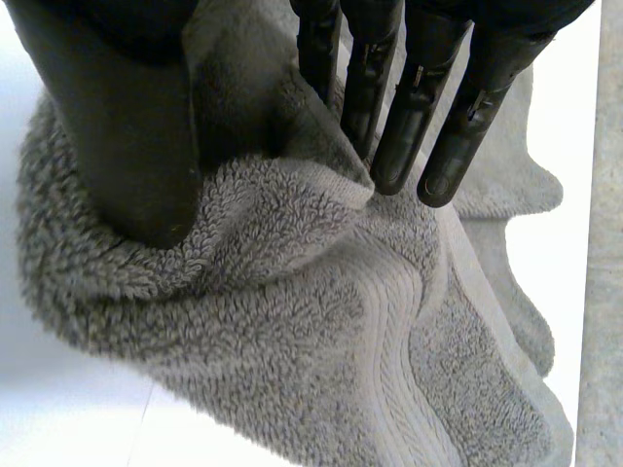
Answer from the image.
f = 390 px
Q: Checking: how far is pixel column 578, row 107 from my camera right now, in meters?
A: About 0.529 m.
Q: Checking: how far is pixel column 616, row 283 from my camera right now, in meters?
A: About 0.491 m.
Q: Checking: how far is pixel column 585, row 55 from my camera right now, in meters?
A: About 0.553 m.
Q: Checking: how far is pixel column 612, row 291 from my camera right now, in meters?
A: About 0.491 m.
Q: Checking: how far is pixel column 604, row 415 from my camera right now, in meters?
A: About 0.456 m.
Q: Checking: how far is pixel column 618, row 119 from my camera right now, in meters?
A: About 0.554 m.
